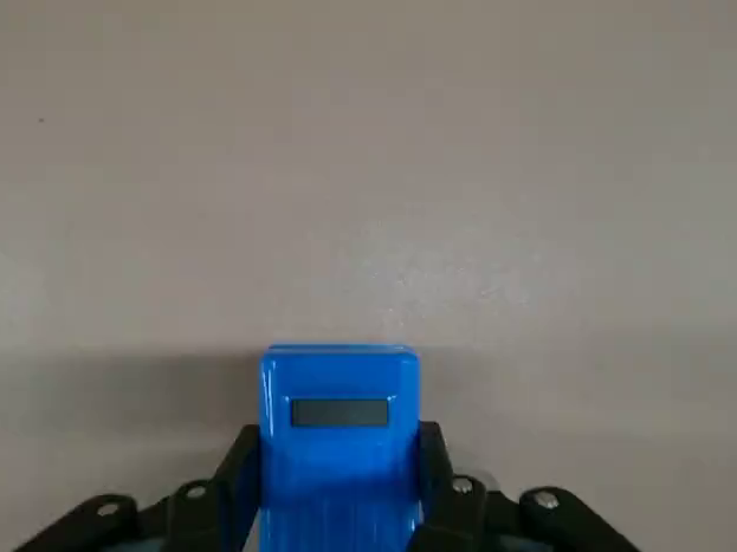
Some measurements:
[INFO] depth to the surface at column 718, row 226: 0.207 meters
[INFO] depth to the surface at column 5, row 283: 0.189 meters
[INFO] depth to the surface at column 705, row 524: 0.191 meters
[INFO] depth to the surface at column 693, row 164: 0.210 meters
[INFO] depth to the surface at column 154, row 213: 0.195 meters
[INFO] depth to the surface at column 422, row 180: 0.203 meters
